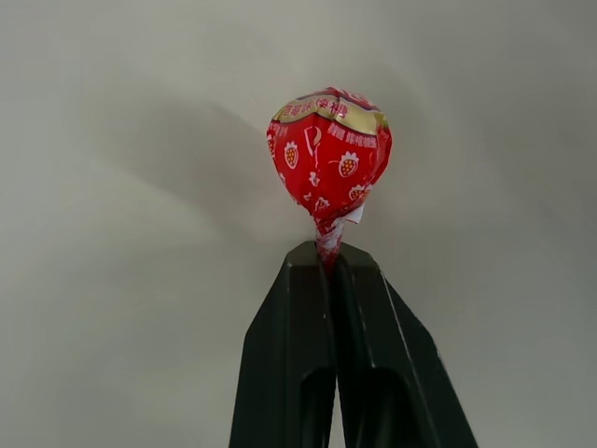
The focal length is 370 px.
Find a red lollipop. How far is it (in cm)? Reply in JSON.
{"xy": [328, 150], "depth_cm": 7.6}
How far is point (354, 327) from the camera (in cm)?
6.4
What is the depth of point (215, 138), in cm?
10.2
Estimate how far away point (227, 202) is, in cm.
10.4
